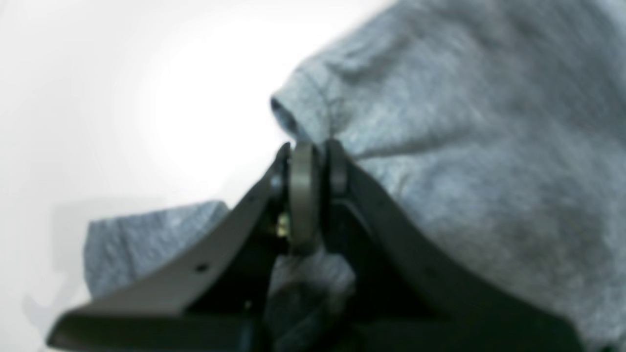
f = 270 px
Point (181, 20) has a depth from the camera of 12.4 centimeters.
Along the camera's viewing axis, point (150, 43) is 12.4 centimeters out.
Looking through the camera, point (262, 146) is about 12.9 centimeters away.
Measured from the camera, point (72, 196) is 12.8 centimeters away.
